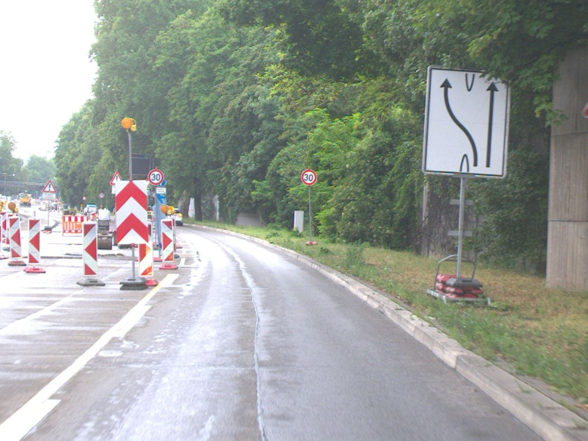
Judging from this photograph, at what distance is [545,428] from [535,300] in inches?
523

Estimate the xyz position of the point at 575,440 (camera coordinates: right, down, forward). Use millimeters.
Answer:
(1776, 1379, 9849)

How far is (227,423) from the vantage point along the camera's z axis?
1106 centimetres

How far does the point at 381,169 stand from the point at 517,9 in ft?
133

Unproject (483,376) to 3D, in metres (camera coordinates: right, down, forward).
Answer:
(1.68, 1.38, 13.87)

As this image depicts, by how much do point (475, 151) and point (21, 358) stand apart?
32.3ft

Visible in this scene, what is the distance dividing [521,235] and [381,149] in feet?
98.6

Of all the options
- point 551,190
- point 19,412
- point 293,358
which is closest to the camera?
point 19,412

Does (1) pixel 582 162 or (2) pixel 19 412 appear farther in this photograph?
(1) pixel 582 162

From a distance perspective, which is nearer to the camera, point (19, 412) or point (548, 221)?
point (19, 412)

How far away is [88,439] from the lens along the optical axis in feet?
33.1

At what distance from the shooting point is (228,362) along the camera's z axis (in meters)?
15.3

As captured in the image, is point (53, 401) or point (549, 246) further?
point (549, 246)

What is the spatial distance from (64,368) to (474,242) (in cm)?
2439

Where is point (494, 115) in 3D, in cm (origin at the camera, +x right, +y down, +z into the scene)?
(300, -156, 2328)

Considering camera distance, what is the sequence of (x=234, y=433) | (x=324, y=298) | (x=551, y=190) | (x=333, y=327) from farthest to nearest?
(x=551, y=190) > (x=324, y=298) > (x=333, y=327) > (x=234, y=433)

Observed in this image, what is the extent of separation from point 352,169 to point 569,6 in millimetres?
41026

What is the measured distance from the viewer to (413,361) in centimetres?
1577

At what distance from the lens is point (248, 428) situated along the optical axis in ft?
35.5

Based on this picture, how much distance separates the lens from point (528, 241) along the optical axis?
32.6 m

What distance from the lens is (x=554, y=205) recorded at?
108ft

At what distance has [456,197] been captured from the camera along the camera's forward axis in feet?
150

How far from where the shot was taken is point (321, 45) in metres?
48.2
